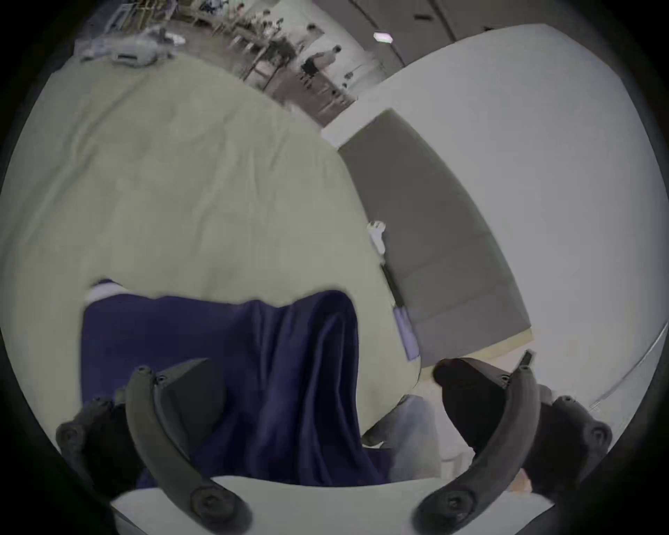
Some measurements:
- is the surface at (x=388, y=123) further away than 200 cm from cam
- No
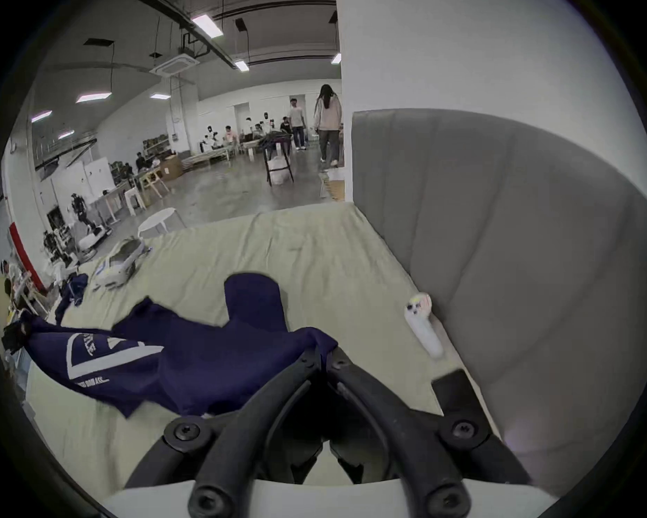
- is the surface at (x=287, y=306) further away than 87 cm from cam
- No
